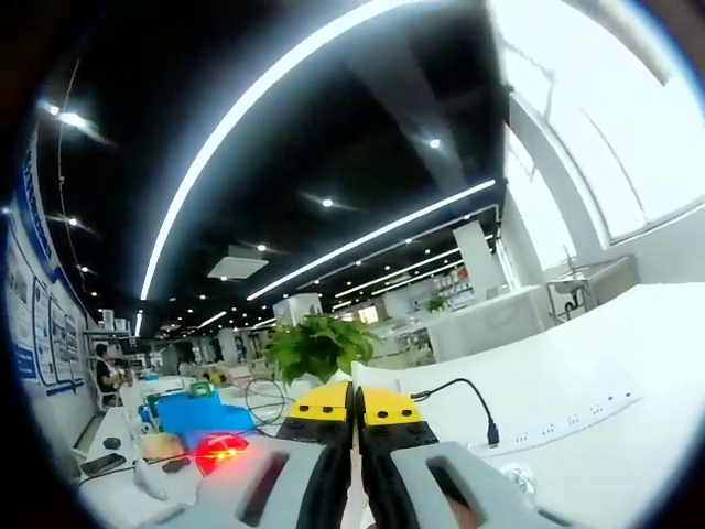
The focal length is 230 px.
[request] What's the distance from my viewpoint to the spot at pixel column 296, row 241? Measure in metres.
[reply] 3.96
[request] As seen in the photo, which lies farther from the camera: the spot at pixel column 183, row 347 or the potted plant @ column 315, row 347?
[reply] spot at pixel column 183, row 347
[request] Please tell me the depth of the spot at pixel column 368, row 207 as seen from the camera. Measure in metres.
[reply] 3.64
